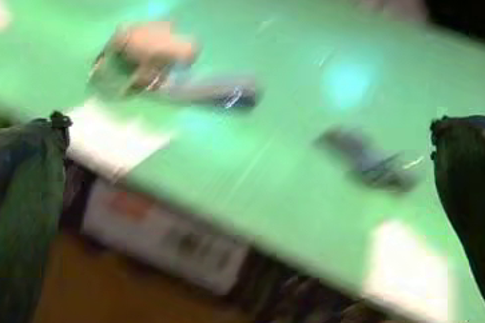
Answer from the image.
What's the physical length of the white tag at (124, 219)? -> 0.079 m.
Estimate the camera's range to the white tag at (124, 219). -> 0.261 m.
